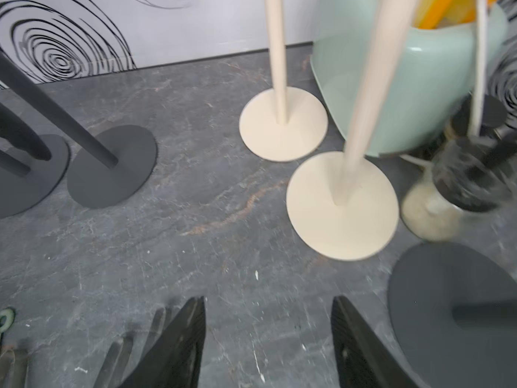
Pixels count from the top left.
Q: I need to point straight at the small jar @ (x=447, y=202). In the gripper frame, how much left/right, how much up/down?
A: Aligning the claw with the small jar @ (x=447, y=202) in the gripper's frame takes 16.3cm right and 4.1cm down.
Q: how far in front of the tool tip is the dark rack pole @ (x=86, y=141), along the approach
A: About 25.0cm.
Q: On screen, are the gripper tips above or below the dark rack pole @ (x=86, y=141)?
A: In the camera image, the gripper tips are below the dark rack pole @ (x=86, y=141).
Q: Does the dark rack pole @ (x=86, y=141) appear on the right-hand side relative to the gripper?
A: no
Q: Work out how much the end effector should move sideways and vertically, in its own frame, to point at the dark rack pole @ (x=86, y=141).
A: It's 24.7cm left and 3.3cm down in the gripper's frame.
